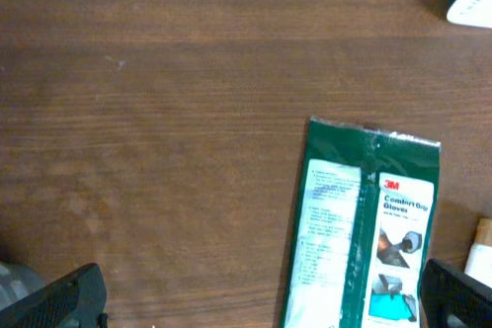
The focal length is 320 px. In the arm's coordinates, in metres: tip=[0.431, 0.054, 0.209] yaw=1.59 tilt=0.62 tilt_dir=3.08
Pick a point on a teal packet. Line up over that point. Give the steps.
Teal packet: at (369, 174)
Where the gripper would land: (249, 238)
Offset right in the image: about 0.116 m
Offset up in the image: about 0.064 m
Image right, in the arm's axes = (cos(yaw), sin(yaw)) = (cos(1.59), sin(1.59)) = (-0.019, 1.000)
Image up, in the arm's axes = (-sin(yaw), cos(yaw)) = (-1.000, -0.019)
Move = offset right * image right + offset up * image up = 0.116 * (-0.019, 1.000) + 0.064 * (-1.000, -0.019) = (-0.066, 0.115) m
Goal = tip + move = (0.431, 0.054) + (-0.066, 0.115) = (0.365, 0.169) m
Length of the move = sqrt((-0.066)^2 + 0.115^2) = 0.133 m
Lined up to begin with (within 0.02 m)? 0.133 >= 0.02, so no
